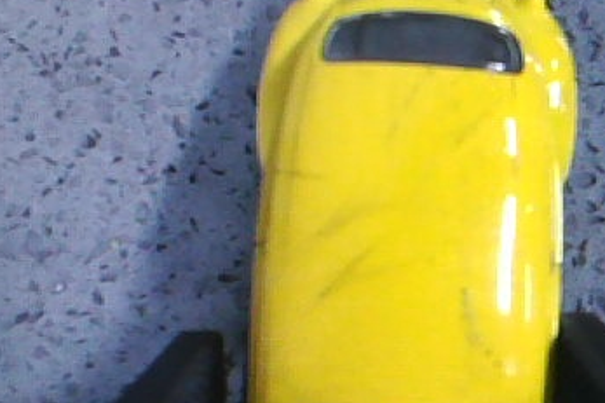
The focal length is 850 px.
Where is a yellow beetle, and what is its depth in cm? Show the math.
Pixel: (417, 110)
Endpoints: (255, 275), (560, 280)
Span in pixels = sqrt((560 - 255)^2 + (280 - 275)^2) = 305 px
Physical span: about 3.9 cm
Depth = focal length * physical span / span in pixels = 850 * 3.9 / 305 = 10.9 cm
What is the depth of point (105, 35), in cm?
15.4
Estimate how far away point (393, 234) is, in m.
0.10
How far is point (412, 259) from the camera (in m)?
0.10
